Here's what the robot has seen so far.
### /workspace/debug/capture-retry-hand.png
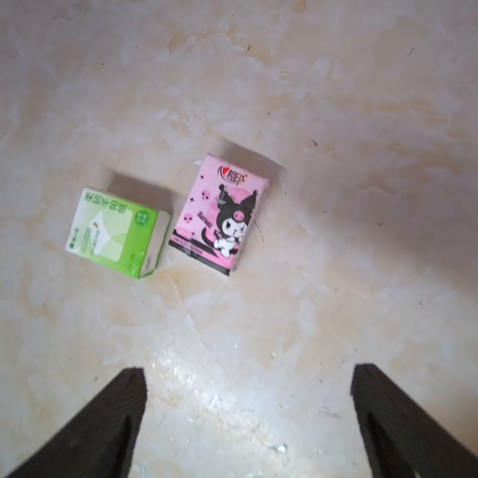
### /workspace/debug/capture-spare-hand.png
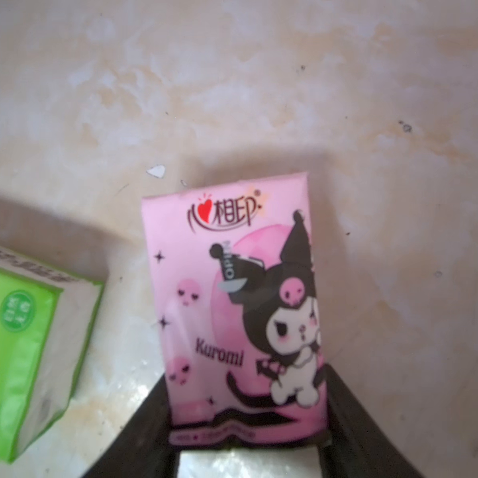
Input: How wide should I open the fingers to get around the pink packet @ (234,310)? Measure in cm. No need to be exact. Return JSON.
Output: {"result_cm": 4}
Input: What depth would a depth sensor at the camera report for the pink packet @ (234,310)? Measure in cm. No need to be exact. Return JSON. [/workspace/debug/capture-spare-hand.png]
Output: {"result_cm": 7}
